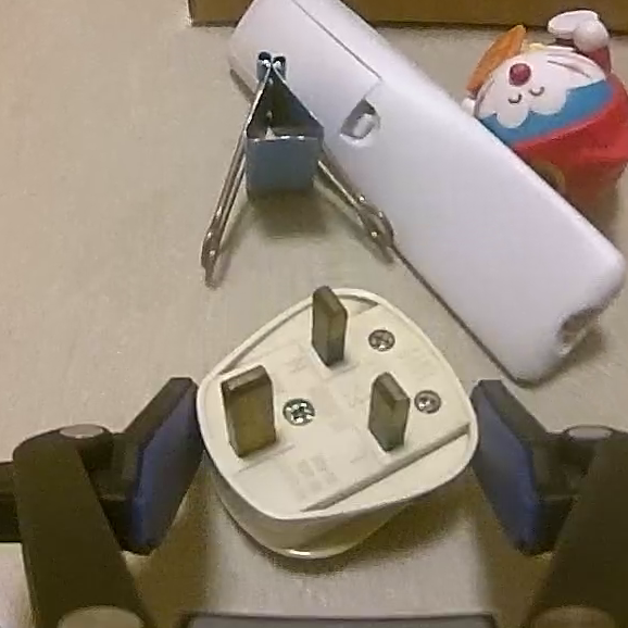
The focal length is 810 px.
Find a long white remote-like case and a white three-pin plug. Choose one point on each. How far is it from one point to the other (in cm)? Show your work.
Long white remote-like case: pixel (427, 175), depth ≈ 20.4 cm
White three-pin plug: pixel (335, 425), depth ≈ 14.4 cm
Offset in the image plane ≈ 5.3 cm
Depth offset = 20.4 − 14.4 = 6.0 cm
Straight-line distance = √(offset in the image plane² + depth offset²) = √(5.3² + 6.0²) = 8.0 cm
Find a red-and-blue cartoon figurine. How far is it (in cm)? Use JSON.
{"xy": [563, 104], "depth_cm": 19.8}
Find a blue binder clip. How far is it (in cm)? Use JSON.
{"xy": [283, 159], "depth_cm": 20.3}
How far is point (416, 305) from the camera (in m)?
0.203
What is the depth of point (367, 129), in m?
0.216
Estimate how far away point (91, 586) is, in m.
0.067
